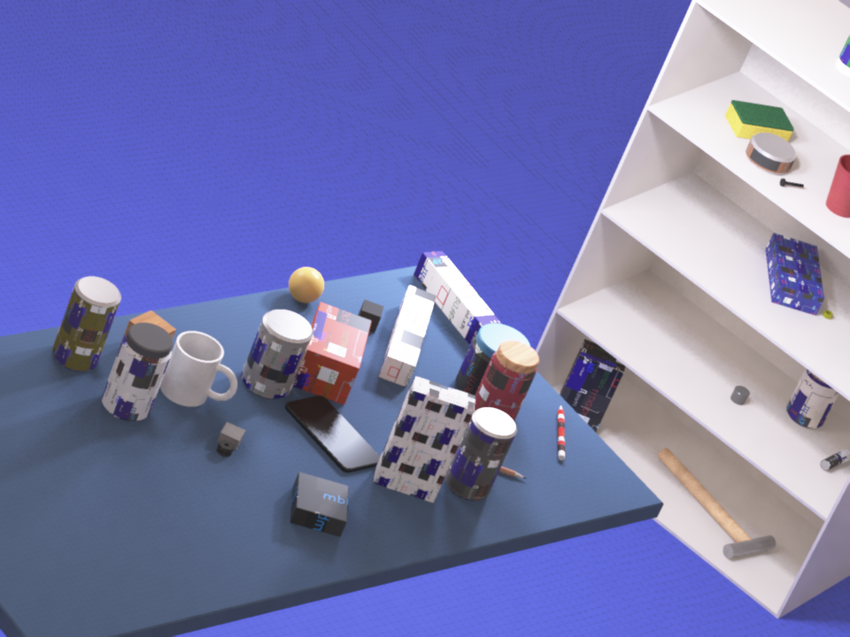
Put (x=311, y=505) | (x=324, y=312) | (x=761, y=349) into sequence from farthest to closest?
1. (x=761, y=349)
2. (x=324, y=312)
3. (x=311, y=505)

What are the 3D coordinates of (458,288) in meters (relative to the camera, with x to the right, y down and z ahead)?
(0.050, -0.044, 5.304)

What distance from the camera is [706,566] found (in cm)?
641.3

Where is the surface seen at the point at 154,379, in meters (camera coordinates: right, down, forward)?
(-0.366, 0.082, 4.801)

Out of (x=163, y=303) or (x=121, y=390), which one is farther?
(x=163, y=303)

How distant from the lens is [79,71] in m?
7.040

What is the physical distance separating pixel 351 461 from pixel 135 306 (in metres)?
1.605

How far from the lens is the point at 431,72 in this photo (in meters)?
7.514

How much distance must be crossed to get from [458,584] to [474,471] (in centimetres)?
122.0

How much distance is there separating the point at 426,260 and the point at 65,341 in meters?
0.699

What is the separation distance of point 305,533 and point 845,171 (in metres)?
1.685

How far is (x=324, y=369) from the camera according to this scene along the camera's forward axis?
5014 millimetres

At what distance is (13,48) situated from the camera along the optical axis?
23.050 feet

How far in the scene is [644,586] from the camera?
6301mm

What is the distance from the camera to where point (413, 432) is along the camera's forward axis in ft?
15.955

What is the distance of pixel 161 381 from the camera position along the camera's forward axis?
4926 mm

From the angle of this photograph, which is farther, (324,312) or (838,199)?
(838,199)
